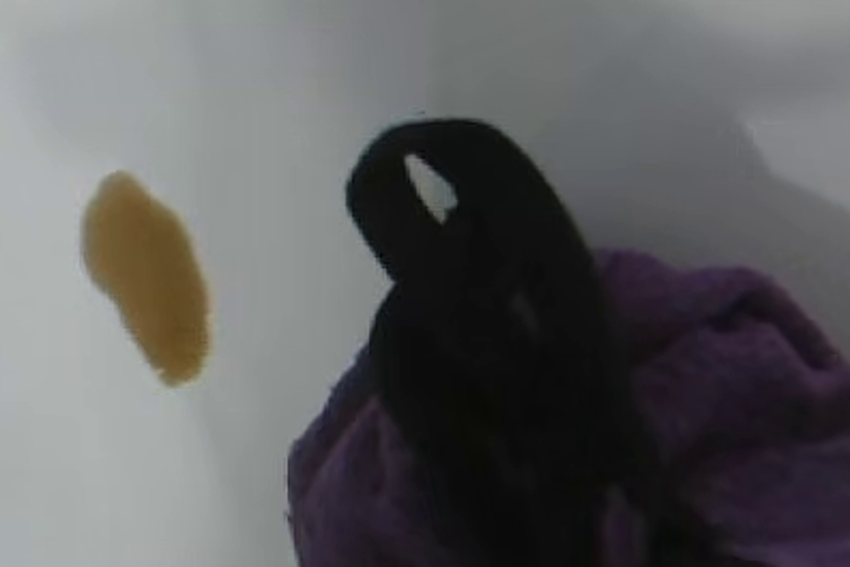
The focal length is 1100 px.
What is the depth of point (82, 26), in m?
0.220
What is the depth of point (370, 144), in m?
0.204
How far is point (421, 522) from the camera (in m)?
0.119
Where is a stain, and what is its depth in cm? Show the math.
Pixel: (136, 241)
Edge pixels: (96, 192), (207, 353)
Span in the image = sqrt((207 - 96)^2 + (353 - 192)^2) = 196 px
Actual span ≈ 4.0 cm
Distance from the camera = focal length * actual span / span in the image = 1100 * 4.0 / 196 = 22.4 cm
